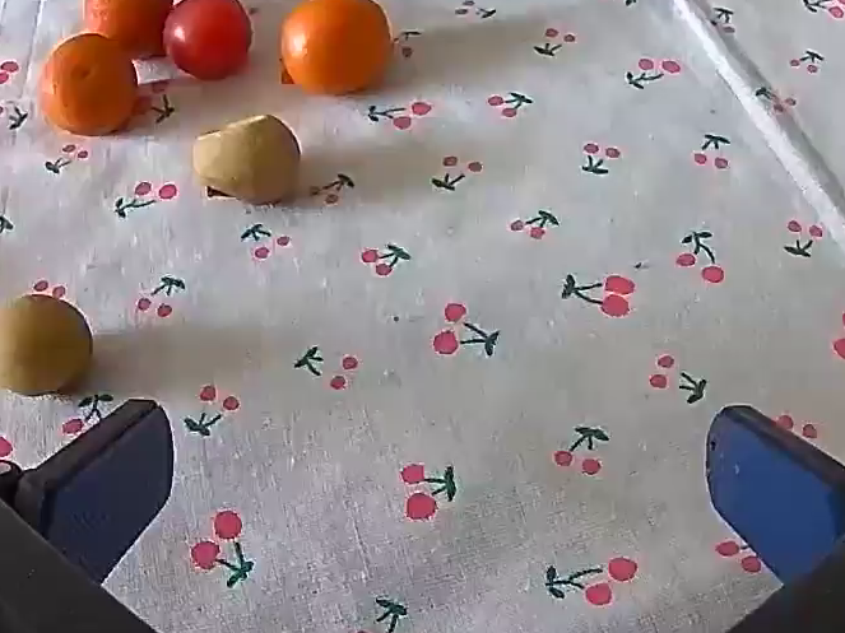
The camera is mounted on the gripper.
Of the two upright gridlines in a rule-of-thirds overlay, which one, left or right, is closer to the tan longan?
left

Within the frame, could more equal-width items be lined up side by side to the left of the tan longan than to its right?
no

